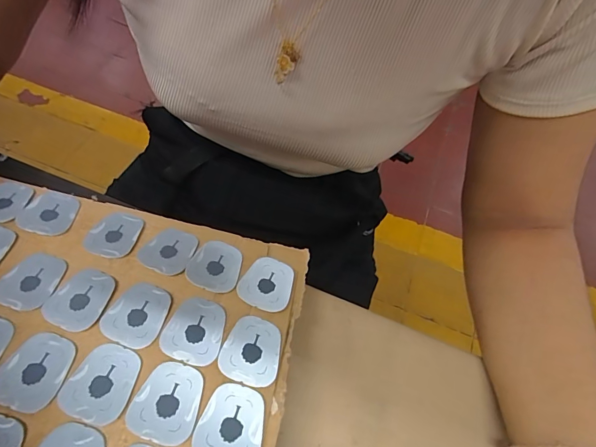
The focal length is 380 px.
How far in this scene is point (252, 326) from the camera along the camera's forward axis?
22.9 centimetres

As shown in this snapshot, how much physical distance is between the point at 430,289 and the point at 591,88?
979 millimetres

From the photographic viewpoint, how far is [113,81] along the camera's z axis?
1552 millimetres

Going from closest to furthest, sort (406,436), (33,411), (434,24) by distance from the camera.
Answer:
(33,411) → (434,24) → (406,436)

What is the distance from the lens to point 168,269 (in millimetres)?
246

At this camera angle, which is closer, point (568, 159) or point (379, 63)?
point (379, 63)

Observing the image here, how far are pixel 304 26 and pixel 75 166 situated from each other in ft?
4.352

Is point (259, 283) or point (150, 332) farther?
point (259, 283)

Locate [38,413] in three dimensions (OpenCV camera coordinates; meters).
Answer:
(-0.130, 0.095, 0.184)

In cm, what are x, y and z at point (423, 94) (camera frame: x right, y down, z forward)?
(8.1, -8.3, 24.7)

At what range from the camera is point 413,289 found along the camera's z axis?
1.136 meters

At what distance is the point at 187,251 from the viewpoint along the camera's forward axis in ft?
0.847

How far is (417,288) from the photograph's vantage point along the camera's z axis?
1.137 m

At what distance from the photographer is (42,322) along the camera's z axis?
8.36 inches

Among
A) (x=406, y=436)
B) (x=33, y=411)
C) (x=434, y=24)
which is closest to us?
(x=33, y=411)

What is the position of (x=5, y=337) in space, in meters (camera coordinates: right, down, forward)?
(-0.165, 0.064, 0.205)

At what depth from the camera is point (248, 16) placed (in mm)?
220

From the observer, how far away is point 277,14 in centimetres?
21.5

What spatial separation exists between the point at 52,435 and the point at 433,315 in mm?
1060

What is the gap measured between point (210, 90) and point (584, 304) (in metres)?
0.295

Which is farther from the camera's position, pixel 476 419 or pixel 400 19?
pixel 476 419

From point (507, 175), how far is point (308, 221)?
0.203 m

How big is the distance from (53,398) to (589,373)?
296 millimetres
